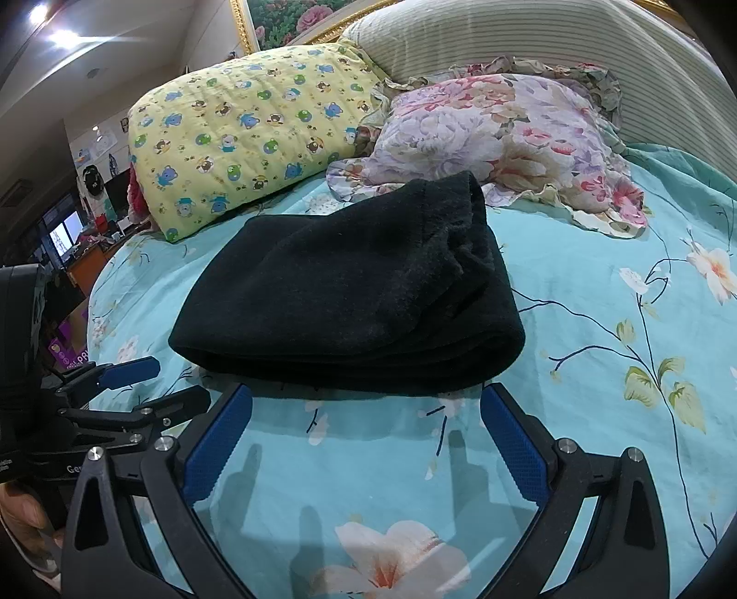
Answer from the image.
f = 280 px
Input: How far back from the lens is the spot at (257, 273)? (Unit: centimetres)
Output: 19.0
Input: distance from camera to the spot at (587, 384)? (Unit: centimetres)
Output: 12.4
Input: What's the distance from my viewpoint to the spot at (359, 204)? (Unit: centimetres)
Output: 17.9
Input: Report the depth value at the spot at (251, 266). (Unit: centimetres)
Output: 20.9
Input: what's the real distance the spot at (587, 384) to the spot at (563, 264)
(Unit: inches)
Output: 4.6
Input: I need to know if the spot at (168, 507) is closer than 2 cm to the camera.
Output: no
